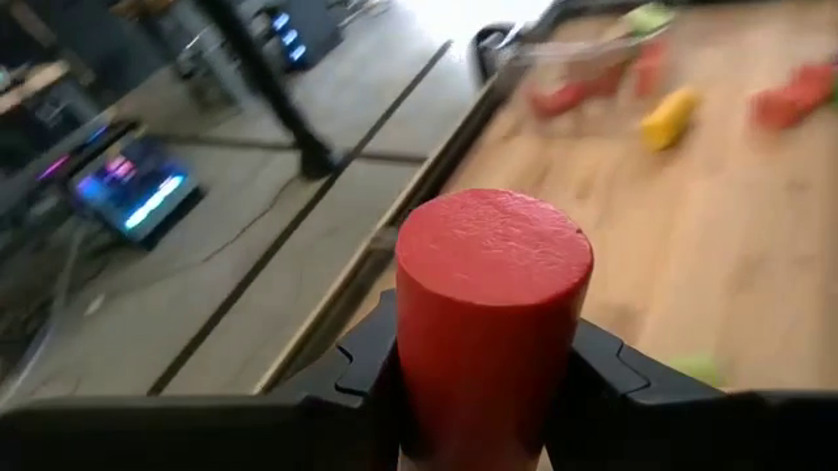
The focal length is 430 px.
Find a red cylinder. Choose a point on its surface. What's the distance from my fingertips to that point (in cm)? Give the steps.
Where the fingertips would meet: pixel (462, 313), depth ≈ 11.0 cm
Red cylinder: pixel (492, 253), depth ≈ 5.9 cm
Forward = object depth - fingertip depth = 5.9 - 11.0 = -5.1 cm
Right of the fingertips ≈ 0.0 cm
Down from the fingertips ≈ -1.7 cm
Distance = √(forward² + right² + down²) = √((-5.1)² + 0.0² + (-1.7)²) = 5.4 cm
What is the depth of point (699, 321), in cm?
28.3
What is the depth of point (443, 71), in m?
2.522
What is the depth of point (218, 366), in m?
1.541
